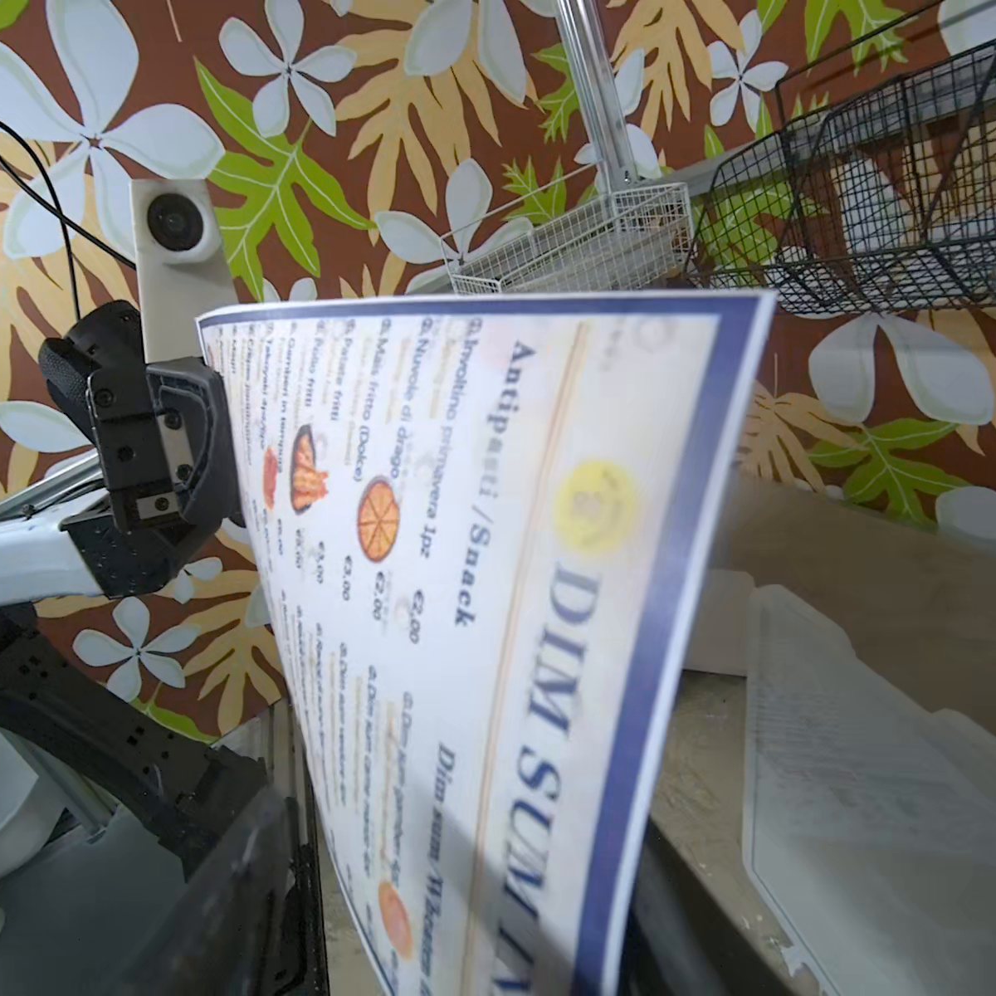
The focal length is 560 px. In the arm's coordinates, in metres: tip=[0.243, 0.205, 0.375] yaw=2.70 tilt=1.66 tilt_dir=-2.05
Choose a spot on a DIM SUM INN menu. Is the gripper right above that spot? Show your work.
DIM SUM INN menu: pixel (481, 451)
Going straight down, the gripper lands at: (441, 815)
Error right in the image ≈ 0.029 m
Error up in the image ≈ 0.000 m
Image right, in the arm's axes = (cos(yaw), sin(yaw)) = (cos(2.70), sin(2.70)) = (-0.904, 0.427)
Image up, in the arm's axes = (-sin(yaw), cos(yaw)) = (-0.427, -0.904)
Move = error right · image right + error up · image up = 0.029 · (-0.904, 0.427) + 0.000 · (-0.427, -0.904) = (-0.026, 0.012) m
Goal = tip + move = (0.243, 0.205) + (-0.026, 0.012) = (0.217, 0.217) m
Length of the move = √((-0.026)² + 0.012²) = 0.029 m
Lined up (within 0.02 m)? 0.029 ≥ 0.02, so no
